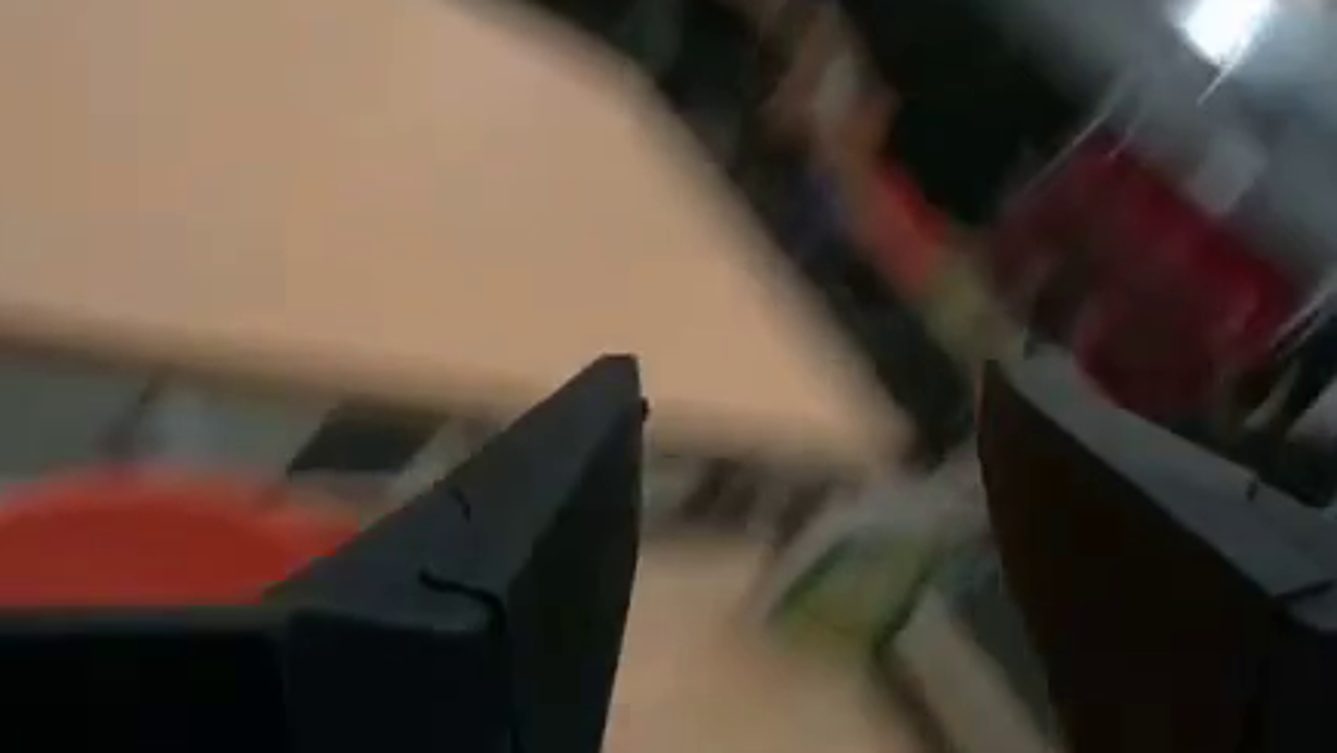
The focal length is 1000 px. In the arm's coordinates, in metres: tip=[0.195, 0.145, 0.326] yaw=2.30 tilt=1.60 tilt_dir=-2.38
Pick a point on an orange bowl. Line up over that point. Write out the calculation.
Orange bowl: pixel (81, 548)
Going straight down, the gripper lands: below the image
Gap right in the image ≈ -0.067 m
Gap up in the image ≈ 0.170 m
Image right, in the arm's axes = (cos(yaw), sin(yaw)) = (cos(2.30), sin(2.30)) = (-0.666, 0.746)
Image up, in the arm's axes = (-sin(yaw), cos(yaw)) = (-0.746, -0.666)
Move = gap right * image right + gap up * image up = -0.067 * (-0.666, 0.746) + 0.170 * (-0.746, -0.666) = (-0.082, -0.163) m
New position = tip + move = (0.195, 0.145) + (-0.082, -0.163) = (0.113, -0.018) m
Distance to move = sqrt((-0.082)^2 + (-0.163)^2) = 0.182 m
Lined up to begin with (within 0.02 m)? 0.182 >= 0.02, so no
